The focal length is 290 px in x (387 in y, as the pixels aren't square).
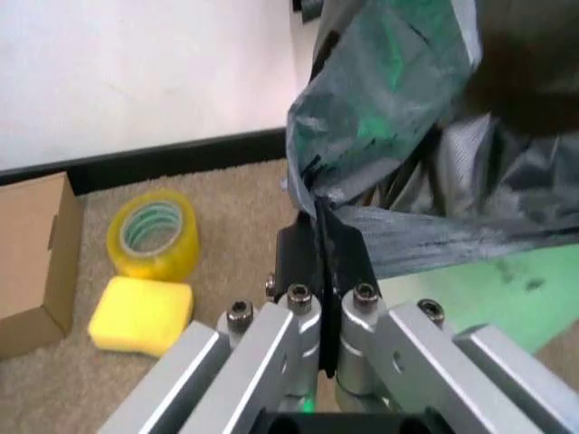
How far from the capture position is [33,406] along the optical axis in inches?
12.60

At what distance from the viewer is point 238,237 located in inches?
18.13

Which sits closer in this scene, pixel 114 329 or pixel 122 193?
pixel 114 329

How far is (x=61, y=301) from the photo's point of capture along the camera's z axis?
14.30 inches

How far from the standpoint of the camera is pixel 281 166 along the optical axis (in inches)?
21.82

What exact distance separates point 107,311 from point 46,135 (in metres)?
0.248

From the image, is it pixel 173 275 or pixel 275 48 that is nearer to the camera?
pixel 173 275

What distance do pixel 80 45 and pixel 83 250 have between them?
21.7 centimetres

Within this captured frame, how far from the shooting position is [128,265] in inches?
14.87

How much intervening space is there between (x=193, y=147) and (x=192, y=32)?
0.145 metres

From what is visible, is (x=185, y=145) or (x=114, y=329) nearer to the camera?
(x=114, y=329)

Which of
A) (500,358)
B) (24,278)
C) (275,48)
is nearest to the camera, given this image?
(500,358)

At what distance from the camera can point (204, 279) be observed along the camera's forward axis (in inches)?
16.41

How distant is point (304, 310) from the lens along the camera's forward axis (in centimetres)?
8.9

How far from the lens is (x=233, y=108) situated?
494mm

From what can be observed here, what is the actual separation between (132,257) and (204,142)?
19.8 centimetres

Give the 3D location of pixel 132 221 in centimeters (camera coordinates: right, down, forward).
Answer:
(-22.5, 0.2, 42.2)

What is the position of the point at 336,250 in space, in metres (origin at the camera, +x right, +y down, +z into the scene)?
(0.018, 0.009, 0.109)

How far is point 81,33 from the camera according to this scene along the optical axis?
0.384 meters

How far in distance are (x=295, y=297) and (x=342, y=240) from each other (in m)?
0.032

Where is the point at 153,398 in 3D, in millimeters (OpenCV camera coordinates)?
(-29, 29, 63)

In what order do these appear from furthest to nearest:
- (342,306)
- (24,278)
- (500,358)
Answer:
(24,278) → (342,306) → (500,358)

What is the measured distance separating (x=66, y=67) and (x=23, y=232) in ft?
0.573
